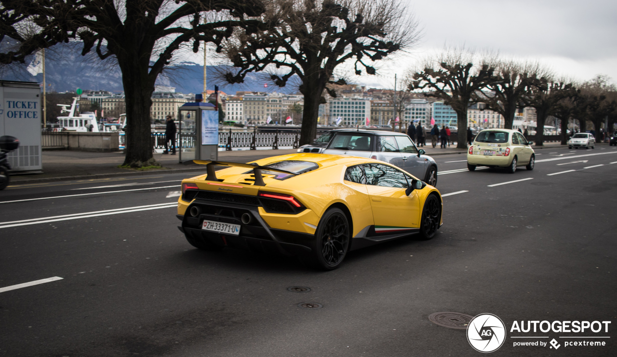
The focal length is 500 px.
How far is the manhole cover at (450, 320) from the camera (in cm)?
425.4
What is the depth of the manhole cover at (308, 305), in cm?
448.0
